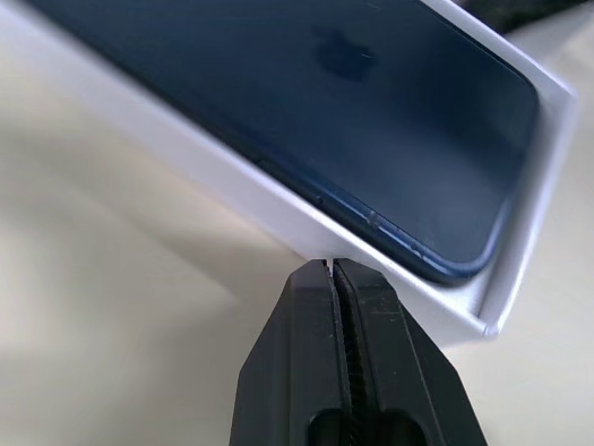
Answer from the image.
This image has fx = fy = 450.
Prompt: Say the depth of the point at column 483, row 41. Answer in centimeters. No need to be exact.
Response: Depth: 13cm.

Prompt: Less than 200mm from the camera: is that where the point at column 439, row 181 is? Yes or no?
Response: yes

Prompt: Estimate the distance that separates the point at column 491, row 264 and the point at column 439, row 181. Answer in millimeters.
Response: It comes to 23mm.

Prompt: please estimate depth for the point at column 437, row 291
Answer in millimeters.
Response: It's roughly 99mm from the lens.

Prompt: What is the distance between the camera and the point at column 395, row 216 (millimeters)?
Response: Its depth is about 97mm.

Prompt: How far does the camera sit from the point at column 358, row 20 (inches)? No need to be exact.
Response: About 5in.

